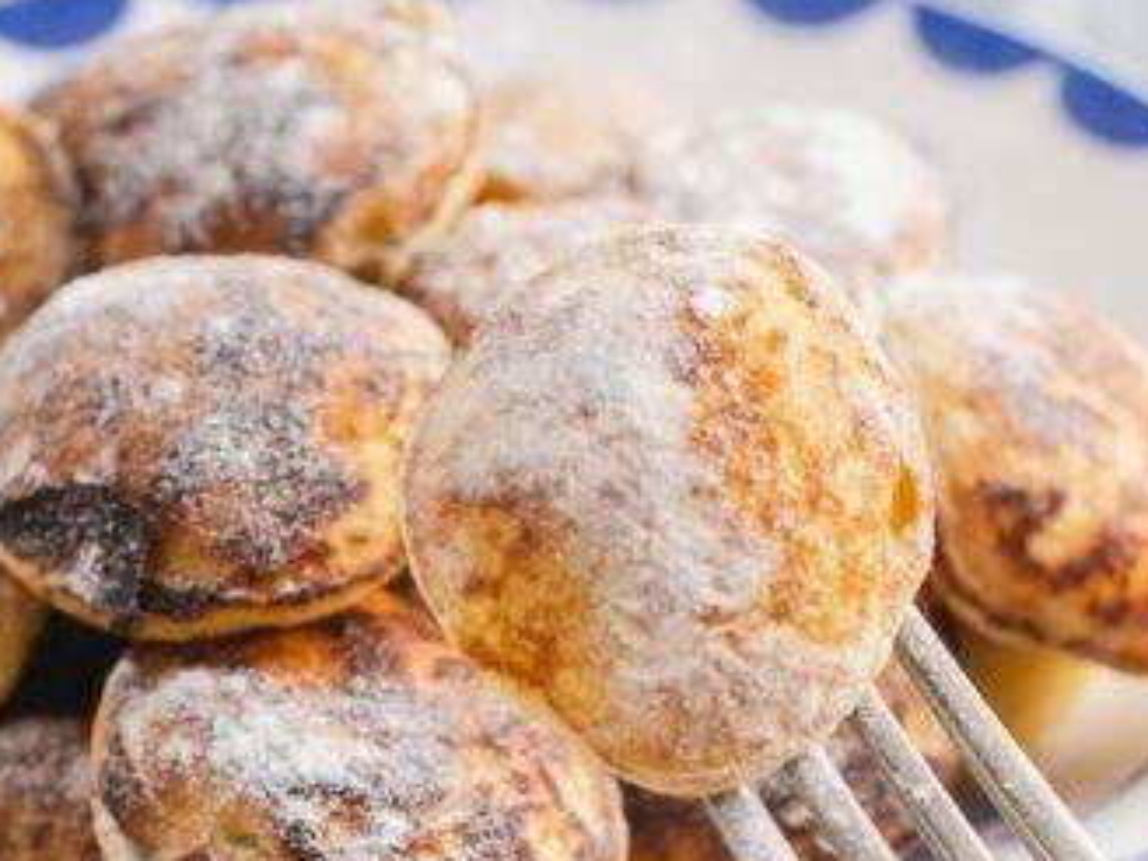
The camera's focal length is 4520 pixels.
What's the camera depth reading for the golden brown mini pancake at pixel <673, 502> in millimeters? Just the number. 354
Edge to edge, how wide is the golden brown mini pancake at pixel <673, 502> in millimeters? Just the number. 43
